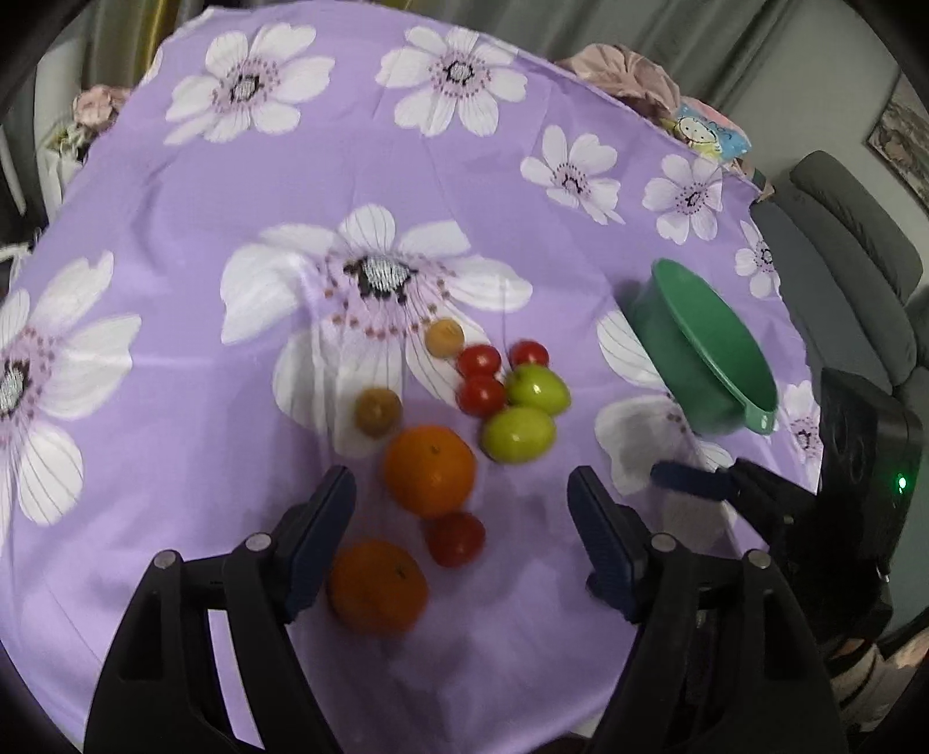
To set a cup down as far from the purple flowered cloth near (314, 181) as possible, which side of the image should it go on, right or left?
right
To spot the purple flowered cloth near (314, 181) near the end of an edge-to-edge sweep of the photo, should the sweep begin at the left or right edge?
right
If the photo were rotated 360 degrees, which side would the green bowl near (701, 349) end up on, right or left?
right
